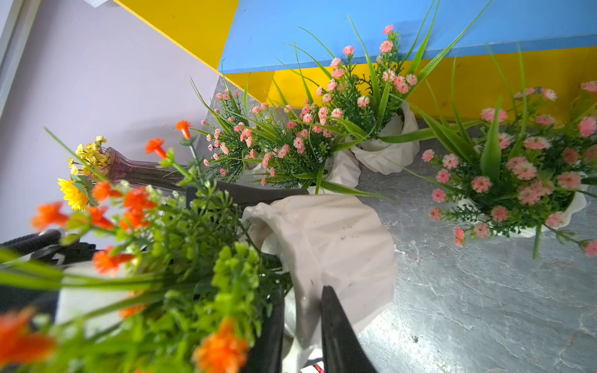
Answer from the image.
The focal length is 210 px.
What is the remaining forward travel for the fingers to reach the white pot at (384, 157) in inches? Reply in plain English. To be level with the white pot at (384, 157), the gripper must still advance 7.5 inches.
How far in front of the tool tip does the blue board at (542, 25) sit along the tool axis, ignoring sideways offset in inches? Reply in plain English. The axial distance from the jaws to the blue board at (542, 25) is 4.4 inches.
Does pointing the jaws straight at the blue board at (542, 25) require an upward or a downward shift in the gripper camera image? Reply in plain English. The gripper, to aim squarely at the blue board at (542, 25), must move in the image up.
How far left or right should I steer the arm to line up with the blue board at (542, 25) in inches? Reply in plain English. Laterally, the blue board at (542, 25) lies away from the gripper tips by 6.5 inches to the right.
